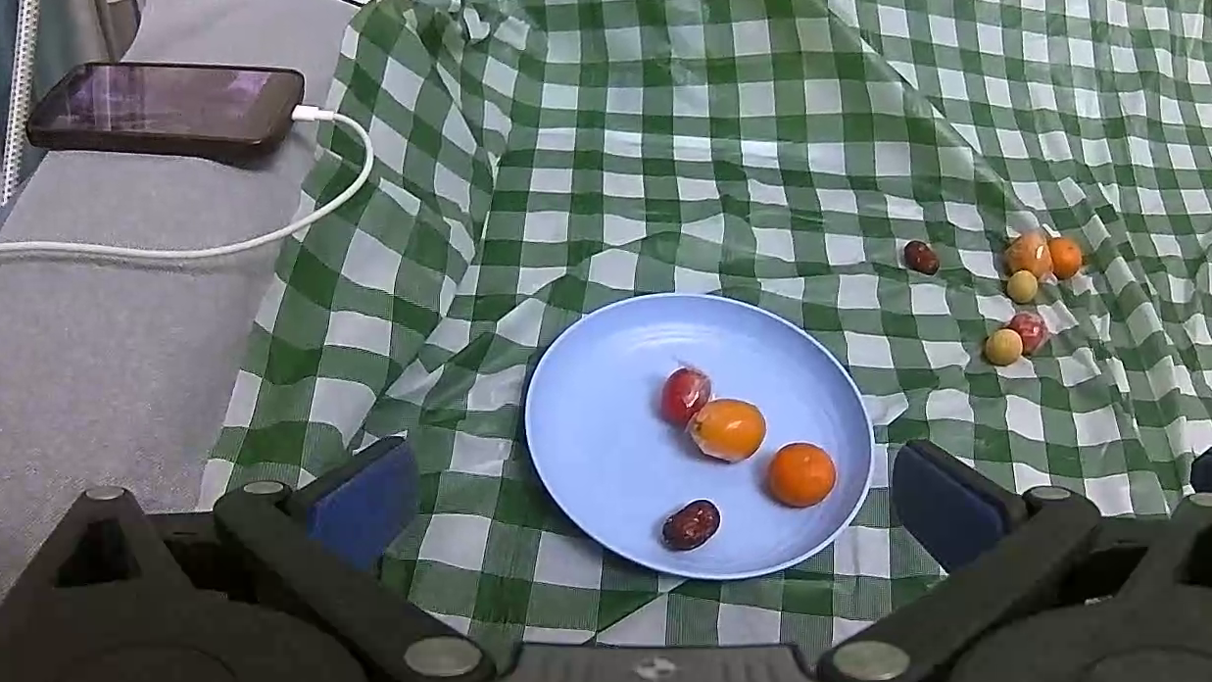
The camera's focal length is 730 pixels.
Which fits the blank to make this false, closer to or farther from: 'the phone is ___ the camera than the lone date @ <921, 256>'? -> farther from
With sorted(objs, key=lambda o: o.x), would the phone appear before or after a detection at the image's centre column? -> before
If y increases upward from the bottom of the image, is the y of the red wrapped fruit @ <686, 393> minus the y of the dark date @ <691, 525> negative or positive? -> positive
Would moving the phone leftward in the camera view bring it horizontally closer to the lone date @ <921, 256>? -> no
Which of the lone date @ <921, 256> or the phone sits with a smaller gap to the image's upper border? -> the phone
